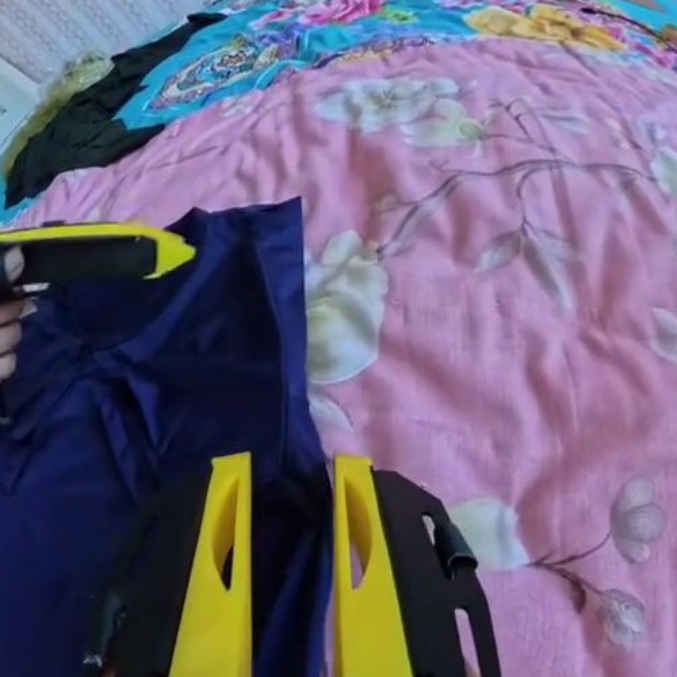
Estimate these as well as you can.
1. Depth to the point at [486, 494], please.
162 mm.
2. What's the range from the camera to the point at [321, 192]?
302 mm.
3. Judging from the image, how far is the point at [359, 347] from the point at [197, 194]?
249 mm.
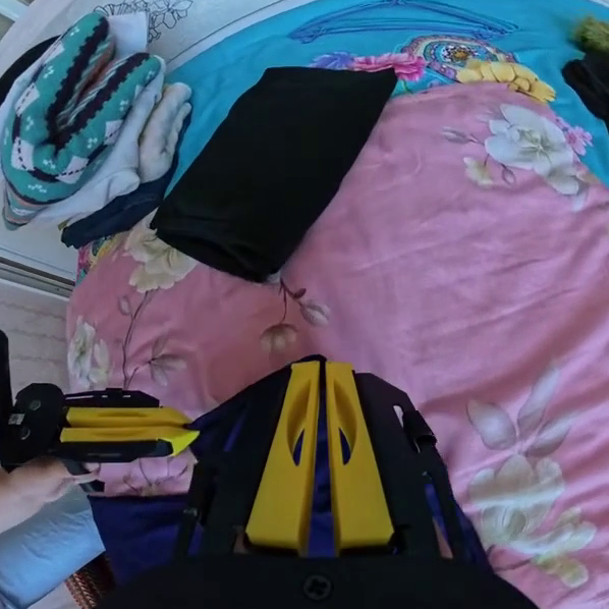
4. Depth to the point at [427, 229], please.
248 mm.
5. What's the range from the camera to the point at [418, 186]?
264 mm.
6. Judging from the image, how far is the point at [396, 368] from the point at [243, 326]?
160 mm.
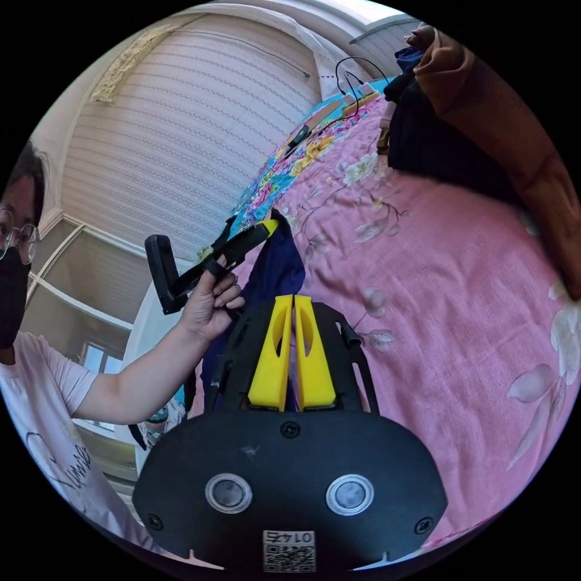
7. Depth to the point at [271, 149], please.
1228 mm.
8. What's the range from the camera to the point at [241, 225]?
933 mm.
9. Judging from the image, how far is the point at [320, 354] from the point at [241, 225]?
1014 mm.
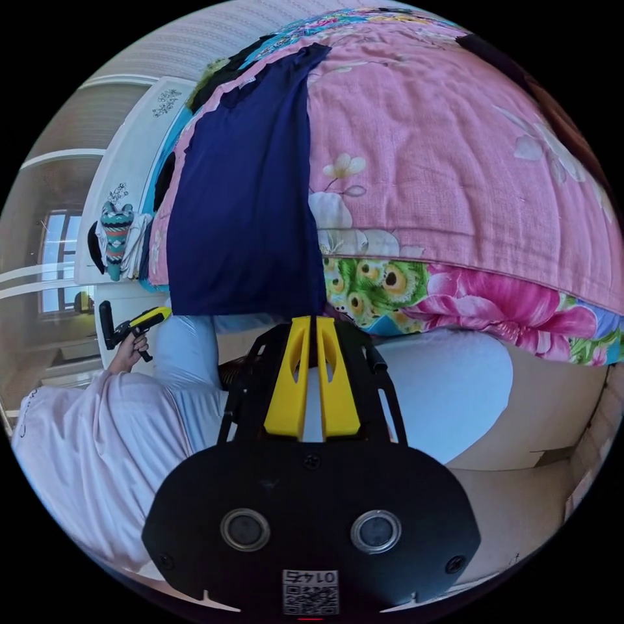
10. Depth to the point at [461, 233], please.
105 mm.
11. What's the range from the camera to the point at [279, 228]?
188 mm.
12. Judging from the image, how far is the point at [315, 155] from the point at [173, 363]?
502 mm.
